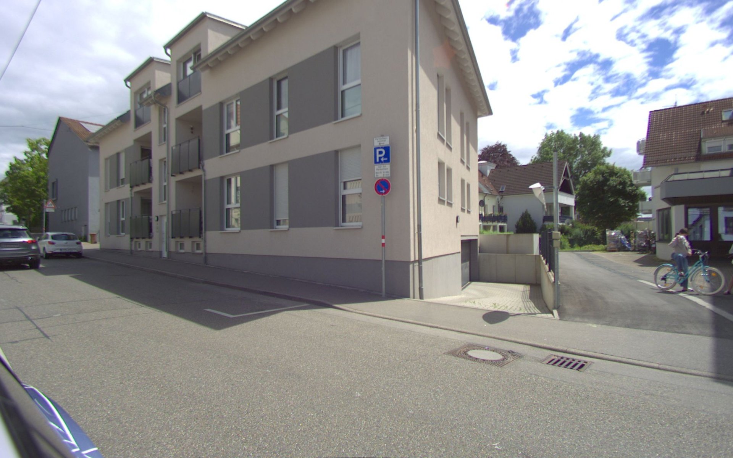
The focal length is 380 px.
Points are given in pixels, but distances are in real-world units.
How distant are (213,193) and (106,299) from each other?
7.08 meters

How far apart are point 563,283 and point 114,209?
25.7 meters

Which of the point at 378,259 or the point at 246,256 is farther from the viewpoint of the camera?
the point at 246,256

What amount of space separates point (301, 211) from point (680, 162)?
3312 centimetres

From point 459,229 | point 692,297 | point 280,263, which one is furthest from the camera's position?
point 459,229

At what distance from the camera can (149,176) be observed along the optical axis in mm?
19972

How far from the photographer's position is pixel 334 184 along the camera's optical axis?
1068 centimetres

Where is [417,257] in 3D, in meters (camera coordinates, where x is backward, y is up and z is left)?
(-9.37, -0.72, -1.41)

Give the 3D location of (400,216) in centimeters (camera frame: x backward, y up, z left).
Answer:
(-912, 26, -95)

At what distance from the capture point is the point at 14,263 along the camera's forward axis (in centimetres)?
1389

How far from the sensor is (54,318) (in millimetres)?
6847

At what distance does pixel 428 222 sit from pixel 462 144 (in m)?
7.61

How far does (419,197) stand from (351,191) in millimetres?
2105

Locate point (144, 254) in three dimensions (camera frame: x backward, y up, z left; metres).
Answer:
(-20.49, -1.39, 11.64)

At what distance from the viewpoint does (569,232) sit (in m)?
46.0

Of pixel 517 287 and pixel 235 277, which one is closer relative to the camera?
pixel 235 277

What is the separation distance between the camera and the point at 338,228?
10526mm

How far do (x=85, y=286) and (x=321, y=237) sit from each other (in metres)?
7.12

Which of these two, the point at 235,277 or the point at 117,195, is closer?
the point at 235,277

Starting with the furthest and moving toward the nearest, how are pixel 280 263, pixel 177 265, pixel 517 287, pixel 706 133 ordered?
pixel 706 133 → pixel 517 287 → pixel 177 265 → pixel 280 263

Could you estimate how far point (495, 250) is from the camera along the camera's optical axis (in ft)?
67.5

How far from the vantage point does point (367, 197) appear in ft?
32.0

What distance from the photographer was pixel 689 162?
29792 millimetres
